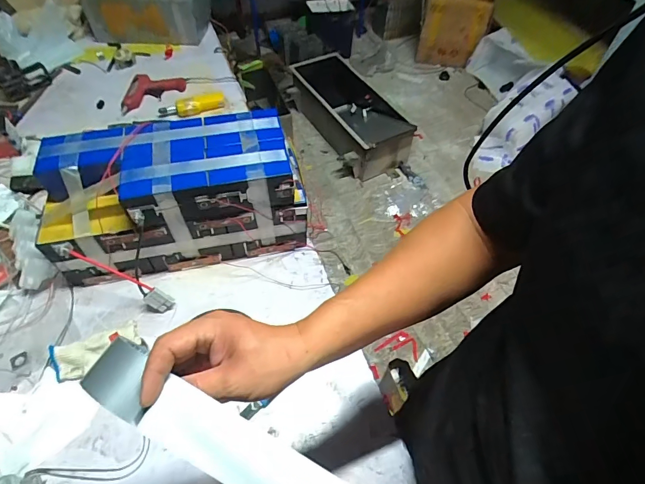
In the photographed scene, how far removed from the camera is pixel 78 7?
4.752 feet

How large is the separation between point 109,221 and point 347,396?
1.767 ft

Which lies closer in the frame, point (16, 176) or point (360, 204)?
point (16, 176)

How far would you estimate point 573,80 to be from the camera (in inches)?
82.85

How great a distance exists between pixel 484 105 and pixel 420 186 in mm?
924

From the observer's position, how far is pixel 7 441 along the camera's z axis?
600 mm

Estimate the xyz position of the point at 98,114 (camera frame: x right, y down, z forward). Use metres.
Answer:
(-0.696, -0.396, 1.207)

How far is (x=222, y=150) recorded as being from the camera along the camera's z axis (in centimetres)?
74.0

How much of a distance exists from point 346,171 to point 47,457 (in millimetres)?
1715

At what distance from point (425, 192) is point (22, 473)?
71.21 inches

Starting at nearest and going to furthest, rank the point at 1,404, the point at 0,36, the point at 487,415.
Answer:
the point at 487,415
the point at 1,404
the point at 0,36

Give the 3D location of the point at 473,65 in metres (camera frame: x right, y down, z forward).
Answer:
(0.948, -1.107, 2.434)

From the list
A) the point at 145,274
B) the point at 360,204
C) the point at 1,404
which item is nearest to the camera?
the point at 1,404

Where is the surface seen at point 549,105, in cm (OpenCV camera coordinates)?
(120.2, -72.1, 205.4)

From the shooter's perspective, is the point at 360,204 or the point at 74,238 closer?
the point at 74,238

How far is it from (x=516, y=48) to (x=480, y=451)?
103.44 inches

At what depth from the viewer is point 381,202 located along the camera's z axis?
1.947m

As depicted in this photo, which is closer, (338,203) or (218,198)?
(218,198)

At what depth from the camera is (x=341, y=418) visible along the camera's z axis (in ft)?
2.213

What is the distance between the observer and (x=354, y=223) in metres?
1.892

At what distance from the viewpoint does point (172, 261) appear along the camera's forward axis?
0.820 metres

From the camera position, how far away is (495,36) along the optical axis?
233.5cm

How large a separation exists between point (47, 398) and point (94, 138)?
18.72 inches
